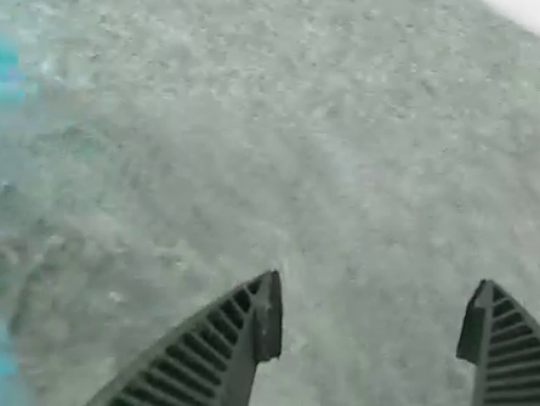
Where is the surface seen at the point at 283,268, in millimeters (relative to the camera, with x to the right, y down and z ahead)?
(6, 30, 254)

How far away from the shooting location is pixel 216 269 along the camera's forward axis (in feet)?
0.807

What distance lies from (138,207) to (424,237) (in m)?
0.142

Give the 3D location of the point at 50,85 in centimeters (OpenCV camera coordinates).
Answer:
(-9.8, -5.3, 25.8)

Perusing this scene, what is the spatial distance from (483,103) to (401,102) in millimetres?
57

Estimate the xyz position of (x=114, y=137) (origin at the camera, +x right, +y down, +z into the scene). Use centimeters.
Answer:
(-7.0, -2.9, 25.6)

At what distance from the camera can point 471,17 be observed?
34.8 cm

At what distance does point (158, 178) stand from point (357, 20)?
156mm

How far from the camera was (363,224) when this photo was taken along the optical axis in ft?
0.898

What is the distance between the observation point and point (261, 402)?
0.231 m

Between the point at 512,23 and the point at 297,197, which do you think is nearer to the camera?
the point at 297,197

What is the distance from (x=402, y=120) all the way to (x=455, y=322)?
114mm

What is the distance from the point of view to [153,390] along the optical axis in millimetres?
92

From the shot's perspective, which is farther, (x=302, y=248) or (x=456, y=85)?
(x=456, y=85)

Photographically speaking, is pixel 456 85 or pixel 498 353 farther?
pixel 456 85

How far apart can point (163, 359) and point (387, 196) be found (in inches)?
8.01

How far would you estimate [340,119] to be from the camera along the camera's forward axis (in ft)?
0.960

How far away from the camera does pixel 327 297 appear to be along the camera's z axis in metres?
0.255

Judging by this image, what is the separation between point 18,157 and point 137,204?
51 mm

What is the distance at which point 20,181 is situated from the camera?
9.40 inches

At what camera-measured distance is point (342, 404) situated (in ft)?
0.784

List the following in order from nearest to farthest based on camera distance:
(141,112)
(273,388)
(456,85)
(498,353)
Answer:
1. (498,353)
2. (273,388)
3. (141,112)
4. (456,85)

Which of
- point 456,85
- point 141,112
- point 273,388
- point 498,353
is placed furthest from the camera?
point 456,85
